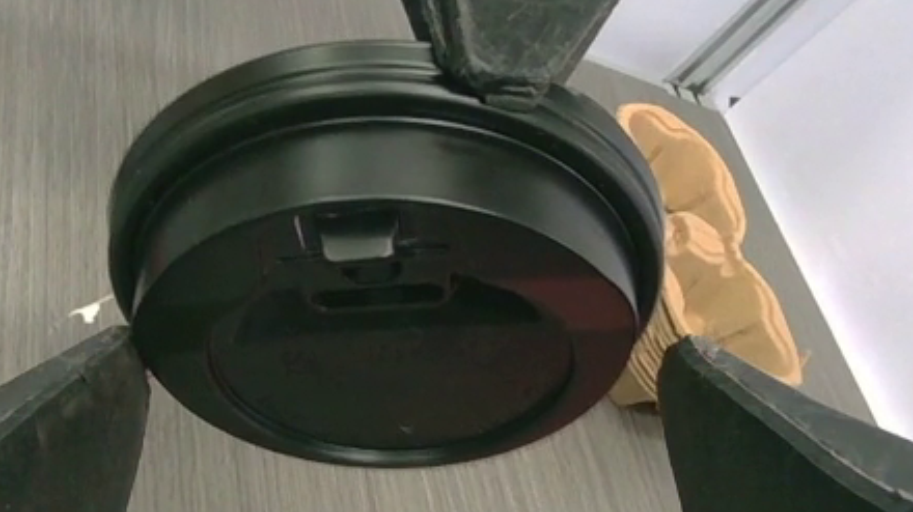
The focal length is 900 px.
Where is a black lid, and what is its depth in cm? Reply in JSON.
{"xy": [389, 237], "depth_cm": 11.6}
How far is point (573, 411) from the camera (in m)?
0.153
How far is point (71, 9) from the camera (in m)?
0.498
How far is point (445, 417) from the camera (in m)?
0.155
